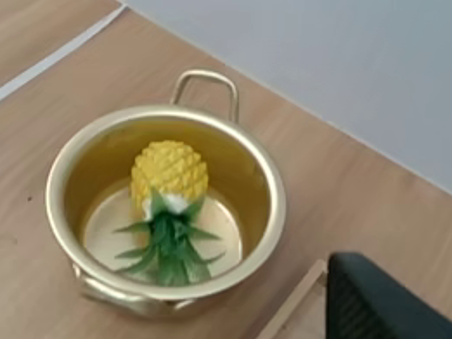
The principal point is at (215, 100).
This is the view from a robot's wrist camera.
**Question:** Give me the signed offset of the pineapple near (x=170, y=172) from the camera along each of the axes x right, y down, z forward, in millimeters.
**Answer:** (-33, 53, 495)

